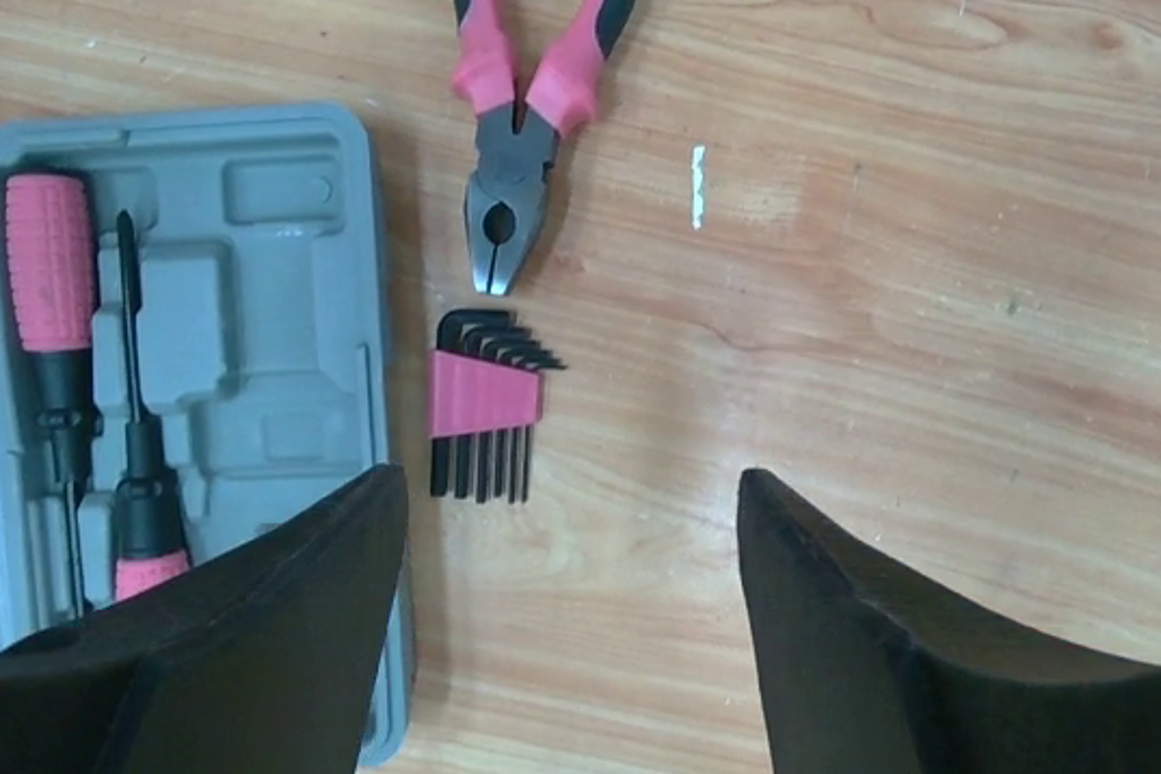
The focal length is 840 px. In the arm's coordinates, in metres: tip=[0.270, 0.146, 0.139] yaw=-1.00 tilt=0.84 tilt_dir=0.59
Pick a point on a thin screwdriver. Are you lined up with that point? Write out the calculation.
Thin screwdriver: at (152, 552)
Spot straight below the gripper: (592, 428)
Gap right in the image ≈ -0.134 m
Gap up in the image ≈ -0.037 m
Image right, in the arm's axes = (cos(yaw), sin(yaw)) = (cos(-1.00), sin(-1.00)) = (0.540, -0.841)
Image up, in the arm's axes = (-sin(yaw), cos(yaw)) = (0.841, 0.540)
Move = gap right · image right + gap up · image up = -0.134 · (0.540, -0.841) + (-0.037) · (0.841, 0.540) = (-0.103, 0.093) m
Target = tip + move = (0.270, 0.146) + (-0.103, 0.093) = (0.167, 0.239) m
Distance to move = √((-0.103)² + 0.093²) = 0.139 m
Lined up (within 0.02 m)? 0.139 ≥ 0.02, so no
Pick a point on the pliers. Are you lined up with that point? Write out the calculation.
Pliers: at (517, 130)
Spot straight below the gripper: (592, 428)
Gap right in the image ≈ -0.022 m
Gap up in the image ≈ 0.091 m
Image right, in the arm's axes = (cos(yaw), sin(yaw)) = (cos(-1.00), sin(-1.00)) = (0.540, -0.841)
Image up, in the arm's axes = (-sin(yaw), cos(yaw)) = (0.841, 0.540)
Move = gap right · image right + gap up · image up = -0.022 · (0.540, -0.841) + 0.091 · (0.841, 0.540) = (0.065, 0.068) m
Target = tip + move = (0.270, 0.146) + (0.065, 0.068) = (0.335, 0.214) m
Distance to move = √(0.065² + 0.068²) = 0.094 m
Lined up (within 0.02 m)? 0.094 ≥ 0.02, so no
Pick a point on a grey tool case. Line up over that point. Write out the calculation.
Grey tool case: at (254, 202)
Spot straight below the gripper: (592, 428)
Gap right in the image ≈ -0.106 m
Gap up in the image ≈ 0.072 m
Image right, in the arm's axes = (cos(yaw), sin(yaw)) = (cos(-1.00), sin(-1.00)) = (0.540, -0.841)
Image up, in the arm's axes = (-sin(yaw), cos(yaw)) = (0.841, 0.540)
Move = gap right · image right + gap up · image up = -0.106 · (0.540, -0.841) + 0.072 · (0.841, 0.540) = (0.003, 0.128) m
Target = tip + move = (0.270, 0.146) + (0.003, 0.128) = (0.273, 0.274) m
Distance to move = √(0.003² + 0.128²) = 0.128 m
Lined up to begin with (within 0.02 m)? 0.128 ≥ 0.02, so no
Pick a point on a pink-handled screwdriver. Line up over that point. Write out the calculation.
Pink-handled screwdriver: at (46, 206)
Spot straight below the gripper: (592, 428)
Gap right in the image ≈ -0.162 m
Gap up in the image ≈ 0.068 m
Image right, in the arm's axes = (cos(yaw), sin(yaw)) = (cos(-1.00), sin(-1.00)) = (0.540, -0.841)
Image up, in the arm's axes = (-sin(yaw), cos(yaw)) = (0.841, 0.540)
Move = gap right · image right + gap up · image up = -0.162 · (0.540, -0.841) + 0.068 · (0.841, 0.540) = (-0.030, 0.173) m
Target = tip + move = (0.270, 0.146) + (-0.030, 0.173) = (0.240, 0.319) m
Distance to move = √((-0.030)² + 0.173²) = 0.176 m
Lined up to begin with (within 0.02 m)? 0.176 ≥ 0.02, so no
